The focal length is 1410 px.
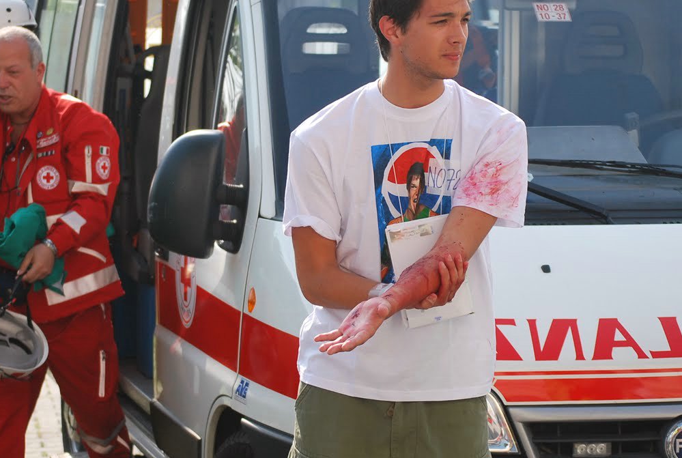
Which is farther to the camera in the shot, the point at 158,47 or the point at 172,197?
the point at 158,47

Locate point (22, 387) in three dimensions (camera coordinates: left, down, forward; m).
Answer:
(1.26, 0.63, 5.59)

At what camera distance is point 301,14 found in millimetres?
4585

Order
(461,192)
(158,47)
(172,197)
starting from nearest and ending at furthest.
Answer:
(461,192)
(172,197)
(158,47)

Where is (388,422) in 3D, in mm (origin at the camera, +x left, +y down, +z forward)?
(-107, 441, 3206)

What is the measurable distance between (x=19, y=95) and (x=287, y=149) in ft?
5.32

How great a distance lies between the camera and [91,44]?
21.9 feet

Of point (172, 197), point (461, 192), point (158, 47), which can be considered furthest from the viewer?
point (158, 47)

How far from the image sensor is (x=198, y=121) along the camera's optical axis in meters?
5.25

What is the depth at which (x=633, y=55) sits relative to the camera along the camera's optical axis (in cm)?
478

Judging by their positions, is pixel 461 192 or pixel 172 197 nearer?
pixel 461 192

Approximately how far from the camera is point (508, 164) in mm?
3240

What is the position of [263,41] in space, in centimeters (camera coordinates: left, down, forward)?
(25, -60, 451)

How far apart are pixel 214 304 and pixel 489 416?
135 centimetres

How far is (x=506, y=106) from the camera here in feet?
15.2

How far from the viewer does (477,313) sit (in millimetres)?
3261

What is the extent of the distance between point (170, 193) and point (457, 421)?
144 centimetres

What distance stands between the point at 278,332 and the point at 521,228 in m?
0.78

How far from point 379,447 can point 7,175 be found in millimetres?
2845

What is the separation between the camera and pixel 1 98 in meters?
5.50

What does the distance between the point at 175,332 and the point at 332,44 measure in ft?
4.47

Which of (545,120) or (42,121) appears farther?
(42,121)

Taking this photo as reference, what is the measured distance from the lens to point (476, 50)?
184 inches
